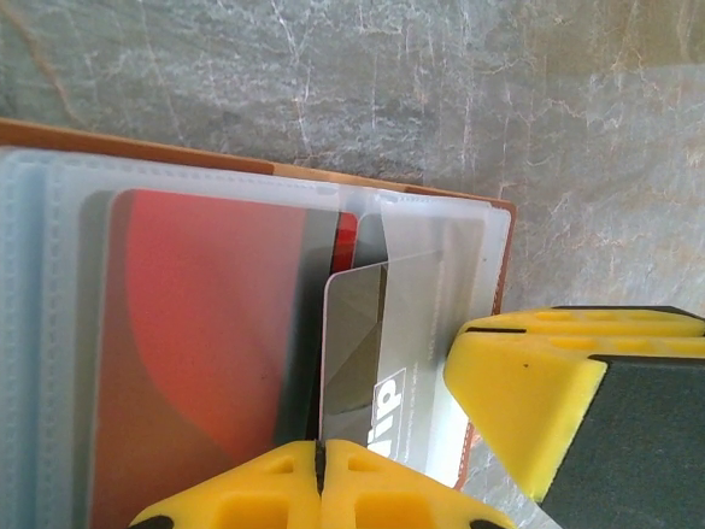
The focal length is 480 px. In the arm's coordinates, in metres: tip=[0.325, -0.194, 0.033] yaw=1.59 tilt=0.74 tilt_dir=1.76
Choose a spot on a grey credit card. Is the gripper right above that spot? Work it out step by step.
Grey credit card: at (356, 350)
Going straight down, the gripper lands at: (288, 442)
Offset right in the picture ≈ 0.014 m
Offset up in the picture ≈ 0.019 m
Picture right, in the arm's axes = (cos(yaw), sin(yaw)) = (cos(1.59), sin(1.59)) = (-0.019, 1.000)
Picture up, in the arm's axes = (-sin(yaw), cos(yaw)) = (-1.000, -0.019)
Move = offset right × picture right + offset up × picture up = 0.014 × (-0.019, 1.000) + 0.019 × (-1.000, -0.019) = (-0.019, 0.014) m
Target = tip + move = (0.325, -0.194) + (-0.019, 0.014) = (0.306, -0.180) m
Length of the move = √((-0.019)² + 0.014²) = 0.024 m
Lined up (within 0.02 m)? 0.024 ≥ 0.02, so no
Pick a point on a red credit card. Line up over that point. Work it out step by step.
Red credit card: at (212, 327)
Going straight down, the gripper lands at: (288, 442)
Offset right in the picture ≈ -0.014 m
Offset up in the picture ≈ 0.031 m
Picture right, in the arm's axes = (cos(yaw), sin(yaw)) = (cos(1.59), sin(1.59)) = (-0.019, 1.000)
Picture up, in the arm's axes = (-sin(yaw), cos(yaw)) = (-1.000, -0.019)
Move = offset right × picture right + offset up × picture up = -0.014 × (-0.019, 1.000) + 0.031 × (-1.000, -0.019) = (-0.031, -0.015) m
Target = tip + move = (0.325, -0.194) + (-0.031, -0.015) = (0.294, -0.209) m
Length of the move = √((-0.031)² + (-0.015)²) = 0.034 m
Lined up before moving (within 0.02 m)? 0.034 ≥ 0.02, so no
